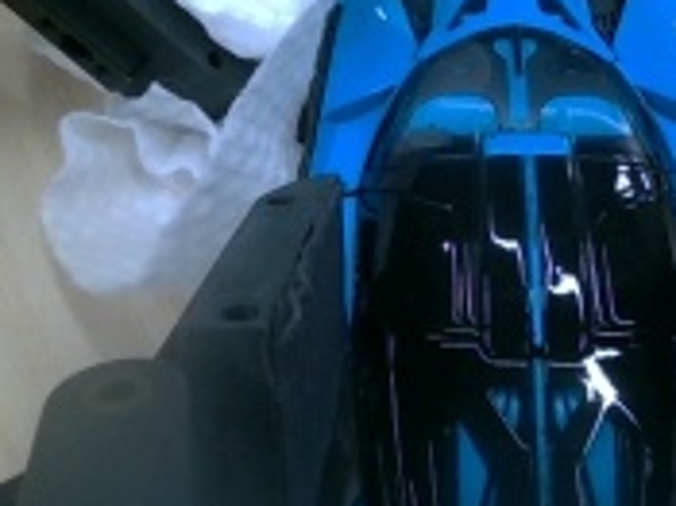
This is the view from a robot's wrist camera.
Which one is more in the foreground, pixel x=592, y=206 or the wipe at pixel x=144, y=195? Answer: pixel x=592, y=206
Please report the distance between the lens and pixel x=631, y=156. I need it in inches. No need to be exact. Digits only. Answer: 4
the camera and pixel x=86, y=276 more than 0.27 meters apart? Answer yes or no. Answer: No
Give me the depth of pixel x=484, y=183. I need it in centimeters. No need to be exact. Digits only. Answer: 9
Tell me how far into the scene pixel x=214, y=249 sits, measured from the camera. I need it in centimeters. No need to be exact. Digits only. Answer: 13
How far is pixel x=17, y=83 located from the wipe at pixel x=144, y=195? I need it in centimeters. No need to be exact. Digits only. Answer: 5
